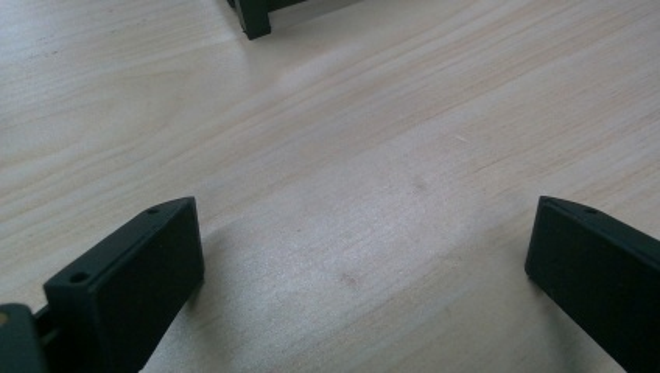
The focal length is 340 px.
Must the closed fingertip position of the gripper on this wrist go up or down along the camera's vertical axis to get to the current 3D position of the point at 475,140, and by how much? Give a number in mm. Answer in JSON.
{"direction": "up", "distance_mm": 28}

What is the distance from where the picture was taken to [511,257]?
0.127 m

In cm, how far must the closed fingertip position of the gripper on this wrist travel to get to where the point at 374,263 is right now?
2.6

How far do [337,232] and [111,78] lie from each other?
13.6 cm

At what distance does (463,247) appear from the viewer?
0.129 metres

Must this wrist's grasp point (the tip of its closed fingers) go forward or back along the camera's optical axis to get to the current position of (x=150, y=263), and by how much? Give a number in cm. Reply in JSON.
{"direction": "back", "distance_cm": 4.1}

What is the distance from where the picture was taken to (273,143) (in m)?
0.149

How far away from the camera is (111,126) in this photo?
15.3 centimetres

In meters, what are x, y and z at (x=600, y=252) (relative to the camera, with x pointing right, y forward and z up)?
(0.059, 0.073, -0.014)

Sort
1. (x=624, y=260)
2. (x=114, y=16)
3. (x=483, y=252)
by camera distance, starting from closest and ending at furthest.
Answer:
(x=624, y=260) < (x=483, y=252) < (x=114, y=16)

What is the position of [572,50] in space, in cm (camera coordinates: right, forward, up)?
(12.6, 17.4, 7.1)

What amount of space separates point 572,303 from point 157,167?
151 mm

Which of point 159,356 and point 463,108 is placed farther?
point 463,108

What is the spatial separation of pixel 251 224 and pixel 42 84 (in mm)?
130

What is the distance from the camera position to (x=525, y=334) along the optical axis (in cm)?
11.5

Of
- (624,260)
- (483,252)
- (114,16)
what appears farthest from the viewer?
(114,16)

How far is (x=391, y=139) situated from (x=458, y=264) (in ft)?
0.195

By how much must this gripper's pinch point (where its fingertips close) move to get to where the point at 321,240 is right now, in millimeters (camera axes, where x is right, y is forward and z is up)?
(-13, 17, -13)

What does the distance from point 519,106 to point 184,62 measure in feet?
0.540

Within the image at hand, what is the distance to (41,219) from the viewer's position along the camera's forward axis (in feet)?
0.437

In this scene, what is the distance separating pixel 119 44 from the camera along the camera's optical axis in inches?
6.90

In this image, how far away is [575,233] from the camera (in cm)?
7.9

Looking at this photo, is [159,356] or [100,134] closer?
[159,356]

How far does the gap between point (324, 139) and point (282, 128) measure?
20 mm

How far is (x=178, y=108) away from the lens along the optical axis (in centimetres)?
15.7

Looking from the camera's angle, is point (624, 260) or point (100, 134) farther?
point (100, 134)

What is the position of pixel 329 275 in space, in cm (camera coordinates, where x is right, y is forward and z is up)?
(0.0, 12.4, -3.3)
